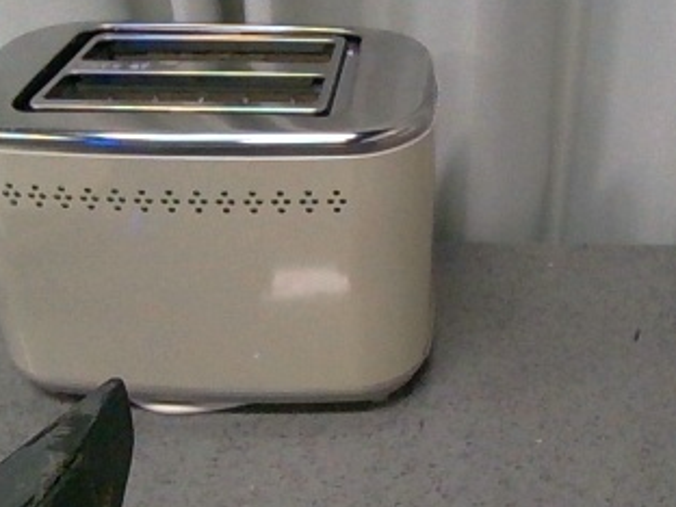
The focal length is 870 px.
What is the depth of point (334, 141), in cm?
40.2
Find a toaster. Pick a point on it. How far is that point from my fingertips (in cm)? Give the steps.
Where the fingertips would meet: pixel (465, 404), depth ≈ 10.0 cm
Toaster: pixel (202, 200), depth ≈ 41.6 cm
Ahead = object depth − fingertip depth = 41.6 − 10.0 = 31.6 cm
Right of the fingertips ≈ -10.2 cm
Down from the fingertips ≈ -2.7 cm
Straight-line distance = √(ahead² + right² + down²) = √(31.6² + (-10.2)² + (-2.7)²) = 33.3 cm
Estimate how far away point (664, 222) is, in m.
0.65
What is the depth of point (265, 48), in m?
0.50
